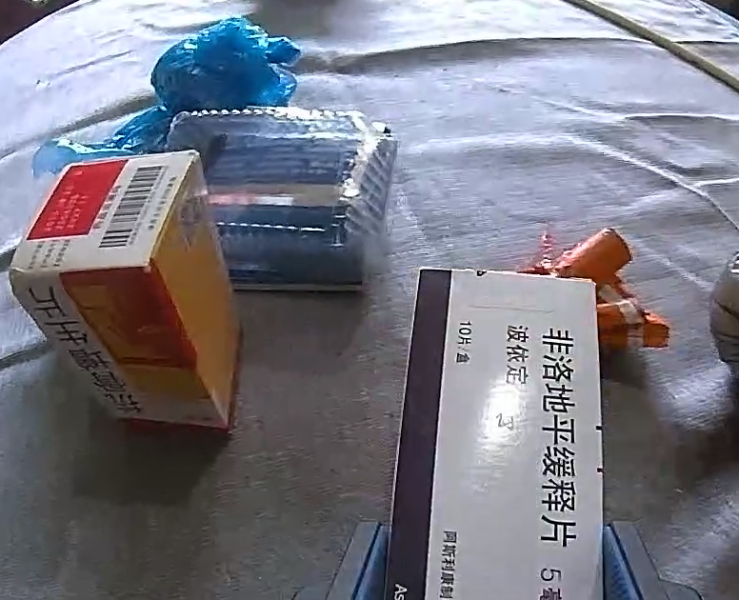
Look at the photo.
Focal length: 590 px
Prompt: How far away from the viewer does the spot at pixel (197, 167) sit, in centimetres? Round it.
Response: 16cm.

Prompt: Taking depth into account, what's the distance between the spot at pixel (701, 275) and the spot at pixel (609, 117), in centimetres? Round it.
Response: Somewhere around 13cm.

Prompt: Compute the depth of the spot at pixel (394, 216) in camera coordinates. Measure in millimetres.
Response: Looks like 254mm.

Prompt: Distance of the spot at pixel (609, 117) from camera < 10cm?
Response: no

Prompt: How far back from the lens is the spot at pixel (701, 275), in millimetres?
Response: The camera is 227mm from the spot at pixel (701, 275).

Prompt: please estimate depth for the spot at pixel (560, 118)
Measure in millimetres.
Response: Estimated at 309mm.

